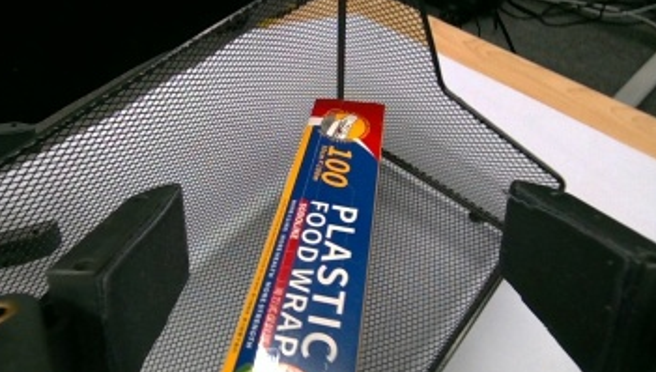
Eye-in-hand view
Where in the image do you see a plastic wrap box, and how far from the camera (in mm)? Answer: <320, 279>, 187 mm
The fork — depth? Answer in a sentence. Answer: I can't see the fork here.
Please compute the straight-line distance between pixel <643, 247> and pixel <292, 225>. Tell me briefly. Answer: About 156 mm apart.
